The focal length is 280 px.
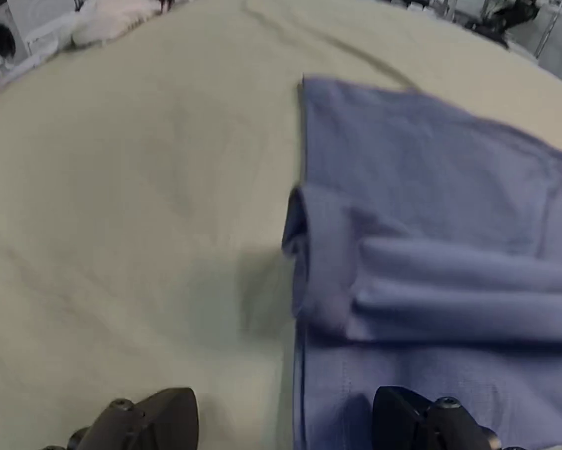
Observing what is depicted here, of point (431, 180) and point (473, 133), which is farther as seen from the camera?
point (473, 133)

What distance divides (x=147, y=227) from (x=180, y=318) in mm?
57

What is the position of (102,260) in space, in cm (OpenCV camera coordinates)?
(-9.5, 1.6, 13.0)

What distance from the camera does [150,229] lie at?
0.463ft

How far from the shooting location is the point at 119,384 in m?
0.095

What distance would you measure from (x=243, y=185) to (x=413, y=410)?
13.7 cm

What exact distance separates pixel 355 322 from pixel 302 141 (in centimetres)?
11.9

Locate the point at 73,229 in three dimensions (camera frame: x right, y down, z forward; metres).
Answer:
(-0.125, -0.002, 0.141)

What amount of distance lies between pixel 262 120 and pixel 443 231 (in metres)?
0.142

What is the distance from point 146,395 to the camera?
9.3cm

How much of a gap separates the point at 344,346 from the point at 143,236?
4.64 inches

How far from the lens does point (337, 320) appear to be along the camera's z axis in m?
0.116

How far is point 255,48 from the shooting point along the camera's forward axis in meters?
0.287

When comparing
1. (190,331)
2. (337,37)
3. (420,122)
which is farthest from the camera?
(337,37)

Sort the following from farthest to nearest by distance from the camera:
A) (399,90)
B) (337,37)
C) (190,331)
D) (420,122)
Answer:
1. (337,37)
2. (399,90)
3. (420,122)
4. (190,331)

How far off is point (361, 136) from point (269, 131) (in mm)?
65

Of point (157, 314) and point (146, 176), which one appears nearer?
point (157, 314)

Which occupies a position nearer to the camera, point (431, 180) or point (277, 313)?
point (277, 313)

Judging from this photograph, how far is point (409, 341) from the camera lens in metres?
0.127

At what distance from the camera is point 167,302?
118 millimetres

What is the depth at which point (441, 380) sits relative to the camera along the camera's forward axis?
0.388 feet

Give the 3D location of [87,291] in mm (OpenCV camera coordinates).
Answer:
(-100, 31, 119)

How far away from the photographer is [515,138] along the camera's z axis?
224 millimetres
